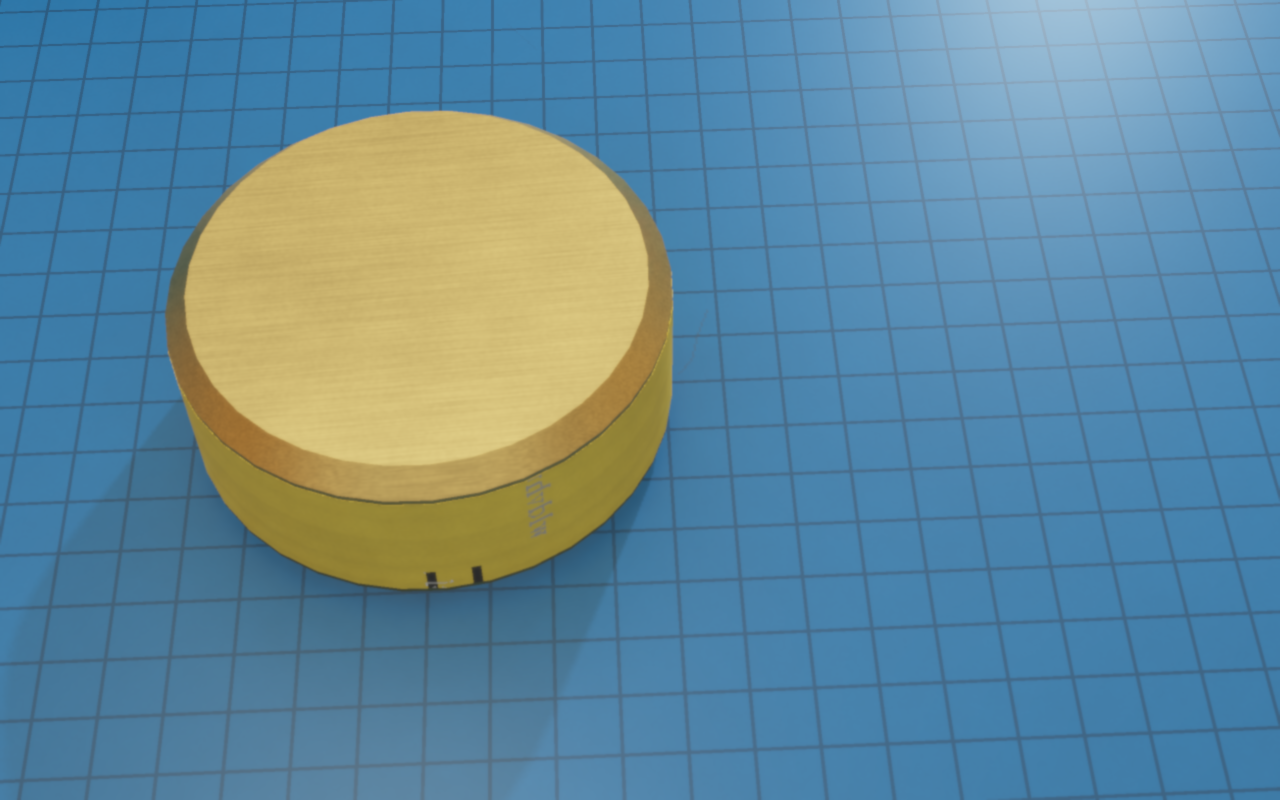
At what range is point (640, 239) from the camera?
32.4 centimetres

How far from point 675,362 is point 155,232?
0.346ft

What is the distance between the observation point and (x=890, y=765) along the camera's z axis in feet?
0.998

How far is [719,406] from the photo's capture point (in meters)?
0.347

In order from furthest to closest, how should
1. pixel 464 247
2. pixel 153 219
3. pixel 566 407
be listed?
pixel 153 219 → pixel 464 247 → pixel 566 407

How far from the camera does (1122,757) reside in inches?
12.00

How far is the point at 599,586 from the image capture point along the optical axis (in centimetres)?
32.4

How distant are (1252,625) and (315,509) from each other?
155mm

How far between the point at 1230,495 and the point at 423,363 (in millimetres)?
142

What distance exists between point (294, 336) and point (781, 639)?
9.4 centimetres

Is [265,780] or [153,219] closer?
[265,780]

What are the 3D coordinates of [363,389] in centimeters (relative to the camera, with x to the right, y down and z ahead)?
(-4.4, -0.2, 30.5)

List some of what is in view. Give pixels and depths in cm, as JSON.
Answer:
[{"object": "can", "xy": [425, 348], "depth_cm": 31.0}]

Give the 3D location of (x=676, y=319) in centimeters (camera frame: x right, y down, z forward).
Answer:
(0.7, -1.5, 35.9)

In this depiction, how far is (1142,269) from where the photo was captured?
36.5cm

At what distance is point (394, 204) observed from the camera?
32.9 cm

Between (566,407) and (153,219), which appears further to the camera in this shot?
(153,219)

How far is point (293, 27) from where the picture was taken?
1.334 feet
